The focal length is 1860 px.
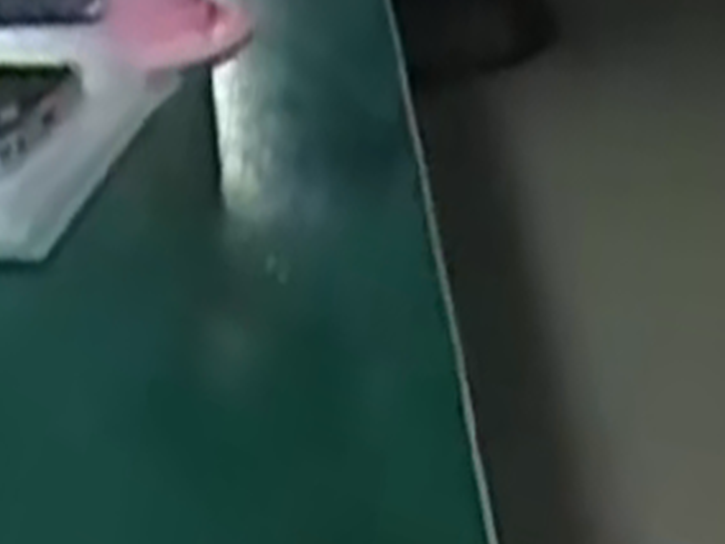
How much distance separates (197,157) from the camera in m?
0.673

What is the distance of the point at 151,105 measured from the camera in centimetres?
65.1

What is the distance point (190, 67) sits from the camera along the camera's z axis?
709 millimetres

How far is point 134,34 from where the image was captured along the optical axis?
734mm

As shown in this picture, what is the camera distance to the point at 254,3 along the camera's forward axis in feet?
2.914
